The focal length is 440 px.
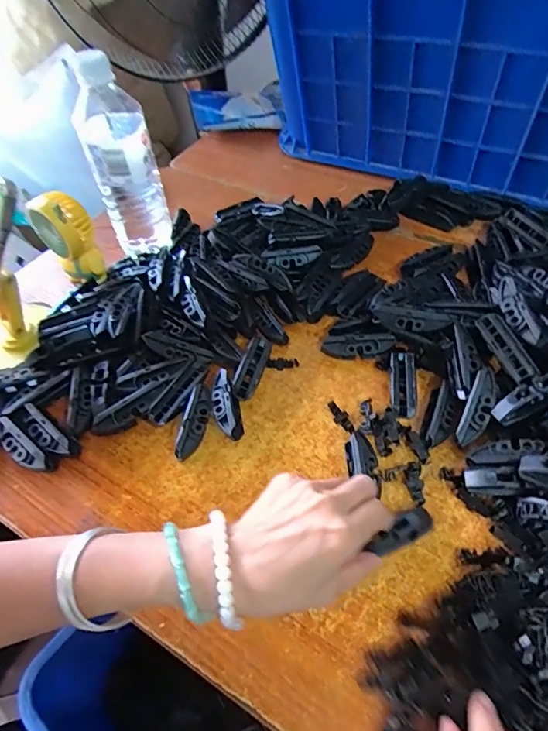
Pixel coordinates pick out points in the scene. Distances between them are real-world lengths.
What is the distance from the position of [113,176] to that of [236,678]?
1.527 ft

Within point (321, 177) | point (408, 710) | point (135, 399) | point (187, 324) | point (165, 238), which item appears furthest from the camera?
point (321, 177)

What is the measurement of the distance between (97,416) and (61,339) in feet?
0.313

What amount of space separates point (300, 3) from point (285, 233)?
10.31 inches

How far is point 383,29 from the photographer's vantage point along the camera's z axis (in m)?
0.497

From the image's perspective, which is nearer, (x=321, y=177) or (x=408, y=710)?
(x=408, y=710)

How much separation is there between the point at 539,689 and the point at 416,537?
4.15 inches

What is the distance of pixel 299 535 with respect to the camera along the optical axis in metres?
0.261

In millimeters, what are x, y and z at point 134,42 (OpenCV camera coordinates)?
(-194, -448, 611)

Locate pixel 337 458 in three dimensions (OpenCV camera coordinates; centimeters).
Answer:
(5.4, 8.0, 37.9)

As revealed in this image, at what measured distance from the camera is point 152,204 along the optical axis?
506 mm

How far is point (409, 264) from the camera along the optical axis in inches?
19.78

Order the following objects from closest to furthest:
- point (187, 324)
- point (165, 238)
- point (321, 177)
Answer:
point (187, 324), point (165, 238), point (321, 177)

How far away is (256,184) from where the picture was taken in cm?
68.1

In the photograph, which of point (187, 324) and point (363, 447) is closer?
point (363, 447)

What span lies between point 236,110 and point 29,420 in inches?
23.57

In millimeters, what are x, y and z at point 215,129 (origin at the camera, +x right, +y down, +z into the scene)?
(-103, -413, 773)

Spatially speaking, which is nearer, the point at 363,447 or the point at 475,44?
the point at 363,447

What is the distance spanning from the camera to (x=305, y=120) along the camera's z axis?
0.635 meters

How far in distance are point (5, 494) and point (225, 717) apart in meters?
0.534

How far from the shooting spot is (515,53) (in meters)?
0.450

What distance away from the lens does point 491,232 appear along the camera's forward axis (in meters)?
0.527

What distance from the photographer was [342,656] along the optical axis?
292 mm
